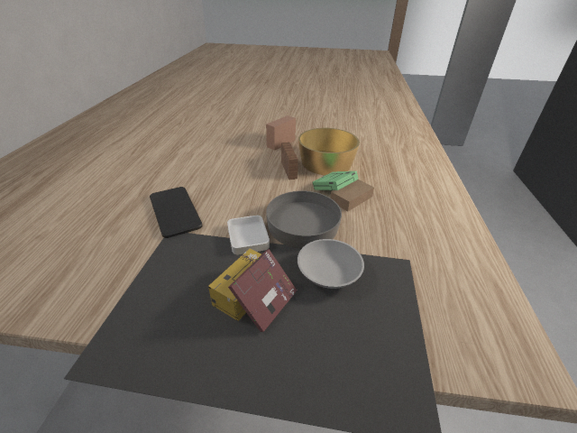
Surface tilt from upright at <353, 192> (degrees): 89
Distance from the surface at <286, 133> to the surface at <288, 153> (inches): 6
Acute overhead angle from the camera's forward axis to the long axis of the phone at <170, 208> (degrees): 28
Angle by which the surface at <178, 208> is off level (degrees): 0
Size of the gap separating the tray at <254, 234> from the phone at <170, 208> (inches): 2
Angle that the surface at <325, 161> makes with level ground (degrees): 80
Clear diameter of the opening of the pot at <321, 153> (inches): 5
